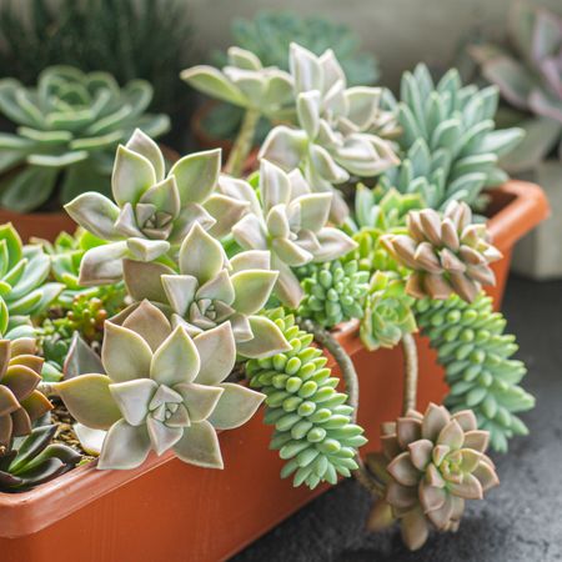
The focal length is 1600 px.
Could you tell me how long the green succulent cluster at (306,409) is in the real world, in inches? 3.4 inches
I'd like to know the width of the green succulent cluster at (306,409). (in inches) 1.6 inches
Can the hand, opened 1.5 inches, get around the echeveria rosette at (160,391)? Return a boolean. False
